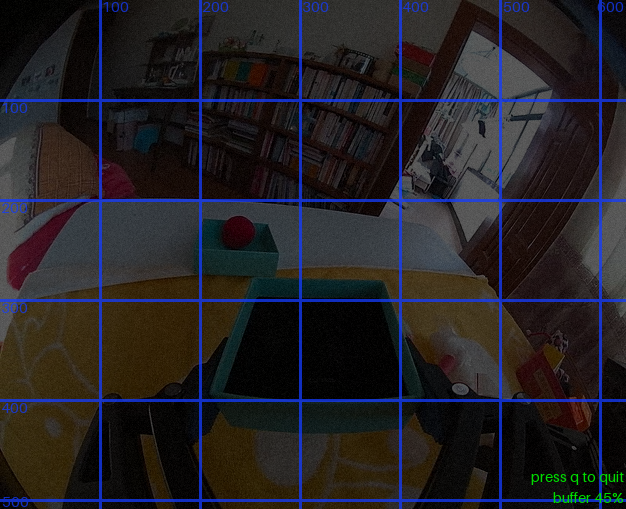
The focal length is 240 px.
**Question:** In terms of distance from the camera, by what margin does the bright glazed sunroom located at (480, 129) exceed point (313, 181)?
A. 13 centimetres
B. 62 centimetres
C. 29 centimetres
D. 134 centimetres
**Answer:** B

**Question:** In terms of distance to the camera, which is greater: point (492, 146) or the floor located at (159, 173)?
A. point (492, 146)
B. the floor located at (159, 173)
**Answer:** A

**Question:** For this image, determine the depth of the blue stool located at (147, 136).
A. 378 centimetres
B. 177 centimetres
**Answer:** B

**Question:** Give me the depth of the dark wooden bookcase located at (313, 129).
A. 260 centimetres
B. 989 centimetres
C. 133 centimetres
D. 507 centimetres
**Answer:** C

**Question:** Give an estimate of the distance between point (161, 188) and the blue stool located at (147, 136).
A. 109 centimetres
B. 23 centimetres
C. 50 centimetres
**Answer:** A

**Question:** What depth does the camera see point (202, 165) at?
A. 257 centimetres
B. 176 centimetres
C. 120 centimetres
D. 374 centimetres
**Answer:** B

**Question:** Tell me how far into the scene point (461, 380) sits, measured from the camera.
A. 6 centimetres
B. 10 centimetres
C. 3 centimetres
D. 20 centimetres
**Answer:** D

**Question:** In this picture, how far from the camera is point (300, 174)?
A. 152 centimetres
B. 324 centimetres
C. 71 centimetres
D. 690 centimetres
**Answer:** A

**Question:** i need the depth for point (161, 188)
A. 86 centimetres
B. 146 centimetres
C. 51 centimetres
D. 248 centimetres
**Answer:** B

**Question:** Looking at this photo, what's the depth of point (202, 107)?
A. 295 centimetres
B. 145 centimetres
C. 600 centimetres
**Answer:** B

